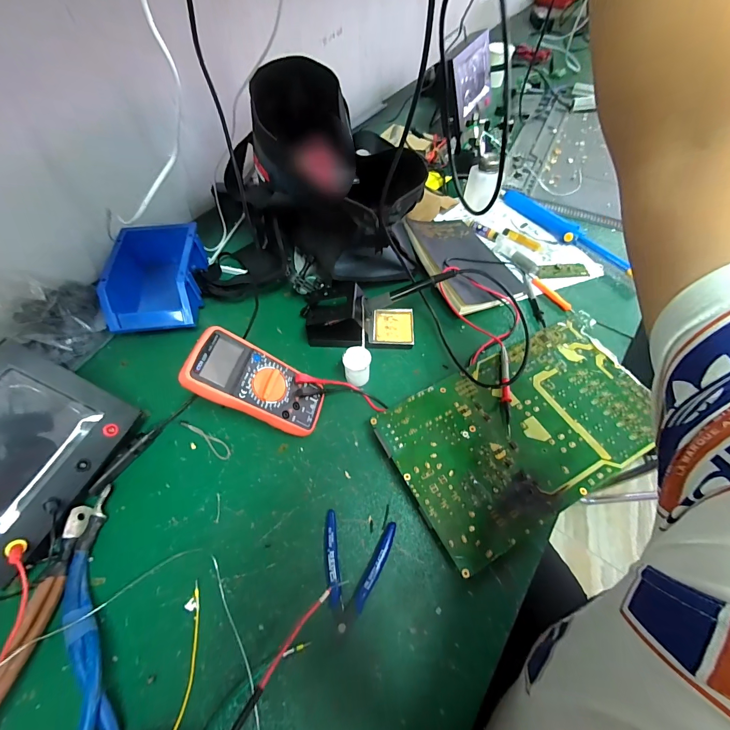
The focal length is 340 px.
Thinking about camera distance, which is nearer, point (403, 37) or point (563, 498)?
point (563, 498)

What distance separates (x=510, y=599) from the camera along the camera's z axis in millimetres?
361

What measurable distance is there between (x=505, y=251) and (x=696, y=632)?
0.60 meters

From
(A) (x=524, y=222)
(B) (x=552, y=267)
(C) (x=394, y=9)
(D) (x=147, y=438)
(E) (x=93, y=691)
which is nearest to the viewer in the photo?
(E) (x=93, y=691)

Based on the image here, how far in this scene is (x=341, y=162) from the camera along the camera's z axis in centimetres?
52.9

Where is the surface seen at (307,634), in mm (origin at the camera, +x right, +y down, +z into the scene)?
(-58, 272, 345)

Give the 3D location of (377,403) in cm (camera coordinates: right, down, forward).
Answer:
(1.8, 5.4, 47.9)

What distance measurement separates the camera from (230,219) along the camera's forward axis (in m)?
0.69

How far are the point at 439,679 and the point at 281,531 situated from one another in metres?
0.21

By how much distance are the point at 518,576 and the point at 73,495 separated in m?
0.50

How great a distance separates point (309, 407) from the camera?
17.70 inches

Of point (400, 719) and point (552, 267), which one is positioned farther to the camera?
point (552, 267)

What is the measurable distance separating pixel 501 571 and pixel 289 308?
47.9 cm

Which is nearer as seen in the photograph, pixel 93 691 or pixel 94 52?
pixel 93 691

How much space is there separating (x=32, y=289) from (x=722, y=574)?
72.4cm

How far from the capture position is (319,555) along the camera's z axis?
380 mm

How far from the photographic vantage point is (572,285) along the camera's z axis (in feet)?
1.90

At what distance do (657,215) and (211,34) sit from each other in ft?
2.42

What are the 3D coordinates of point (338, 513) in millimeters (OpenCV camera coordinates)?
(-31, 175, 404)

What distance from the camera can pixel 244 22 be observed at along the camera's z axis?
598mm

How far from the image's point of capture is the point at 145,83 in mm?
531

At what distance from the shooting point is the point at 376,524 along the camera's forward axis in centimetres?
39.9

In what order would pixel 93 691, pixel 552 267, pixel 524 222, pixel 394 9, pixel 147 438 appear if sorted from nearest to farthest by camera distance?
pixel 93 691 < pixel 147 438 < pixel 552 267 < pixel 524 222 < pixel 394 9
